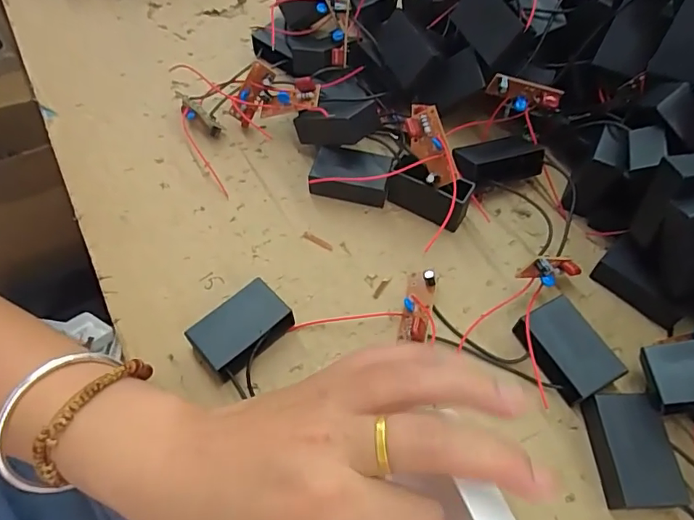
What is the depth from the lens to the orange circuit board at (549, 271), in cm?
25.9
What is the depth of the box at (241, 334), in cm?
25.4
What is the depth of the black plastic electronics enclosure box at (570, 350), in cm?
24.9
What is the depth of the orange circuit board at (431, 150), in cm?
28.1
